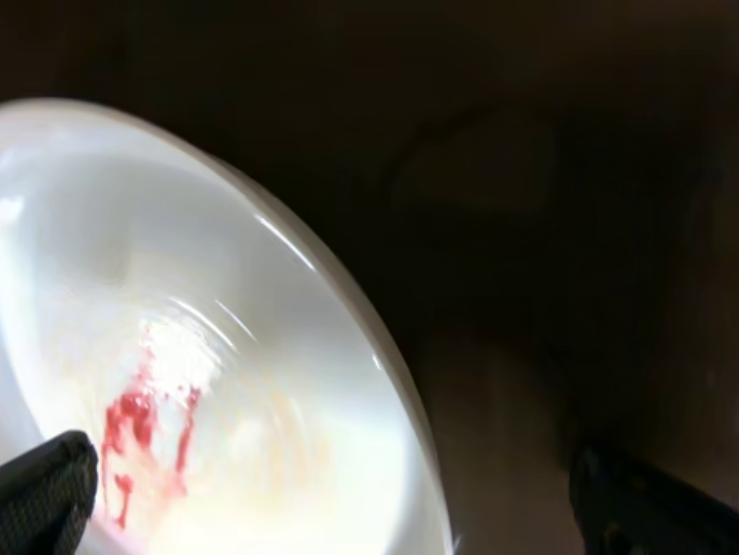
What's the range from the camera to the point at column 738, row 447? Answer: 92 millimeters
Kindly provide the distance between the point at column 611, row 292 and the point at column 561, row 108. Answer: 34 millimeters
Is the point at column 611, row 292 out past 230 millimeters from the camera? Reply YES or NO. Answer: NO
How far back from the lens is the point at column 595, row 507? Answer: 90 millimeters
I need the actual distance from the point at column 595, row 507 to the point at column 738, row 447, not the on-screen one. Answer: 27 millimeters
